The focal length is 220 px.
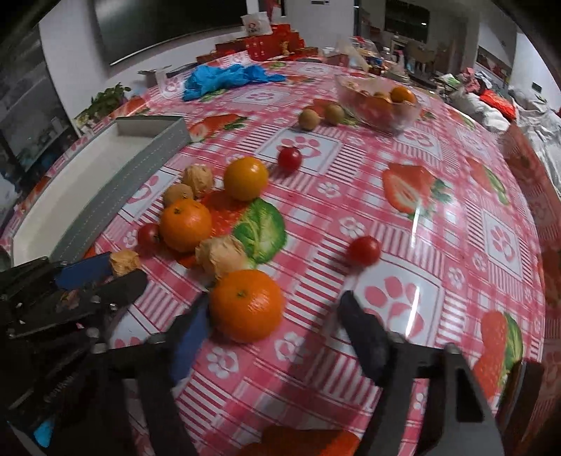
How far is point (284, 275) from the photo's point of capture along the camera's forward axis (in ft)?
0.445

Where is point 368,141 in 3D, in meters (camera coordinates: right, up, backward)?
(0.109, 0.114, -0.215)

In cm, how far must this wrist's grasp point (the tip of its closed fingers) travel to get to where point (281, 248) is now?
3.6

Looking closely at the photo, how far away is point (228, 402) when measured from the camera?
94 mm

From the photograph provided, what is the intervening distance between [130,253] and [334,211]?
157mm

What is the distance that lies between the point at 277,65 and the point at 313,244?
1.846 ft

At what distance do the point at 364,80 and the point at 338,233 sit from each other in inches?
11.01

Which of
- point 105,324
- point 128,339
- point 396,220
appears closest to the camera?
point 105,324

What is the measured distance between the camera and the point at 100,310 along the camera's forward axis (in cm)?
8.1

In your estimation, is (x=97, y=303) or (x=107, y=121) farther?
(x=107, y=121)

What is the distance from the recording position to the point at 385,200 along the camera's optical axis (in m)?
0.165

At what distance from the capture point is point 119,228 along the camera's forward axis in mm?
168

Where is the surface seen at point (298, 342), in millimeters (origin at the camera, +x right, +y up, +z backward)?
(14, -58, -112)

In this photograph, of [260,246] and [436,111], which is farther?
[436,111]

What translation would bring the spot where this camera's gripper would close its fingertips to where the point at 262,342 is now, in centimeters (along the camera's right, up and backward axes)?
(-0.8, -2.2, 1.6)

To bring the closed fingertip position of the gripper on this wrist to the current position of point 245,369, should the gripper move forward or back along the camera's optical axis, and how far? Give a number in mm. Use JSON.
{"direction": "back", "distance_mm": 24}

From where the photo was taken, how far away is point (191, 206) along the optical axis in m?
0.135

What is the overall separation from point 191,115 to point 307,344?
1.140 ft

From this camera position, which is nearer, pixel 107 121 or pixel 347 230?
pixel 347 230

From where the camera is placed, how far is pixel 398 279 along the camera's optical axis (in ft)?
0.416

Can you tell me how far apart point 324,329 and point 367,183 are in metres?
0.132

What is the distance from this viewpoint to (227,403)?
93 mm

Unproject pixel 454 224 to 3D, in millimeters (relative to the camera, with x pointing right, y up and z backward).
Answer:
(166, 14, -147)

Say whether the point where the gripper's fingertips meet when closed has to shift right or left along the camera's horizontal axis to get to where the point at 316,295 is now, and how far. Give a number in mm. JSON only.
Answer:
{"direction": "right", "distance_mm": 24}

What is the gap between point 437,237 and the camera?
14.1cm

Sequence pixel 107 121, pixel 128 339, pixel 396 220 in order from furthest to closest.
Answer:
pixel 107 121
pixel 396 220
pixel 128 339

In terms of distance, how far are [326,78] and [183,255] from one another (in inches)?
18.34
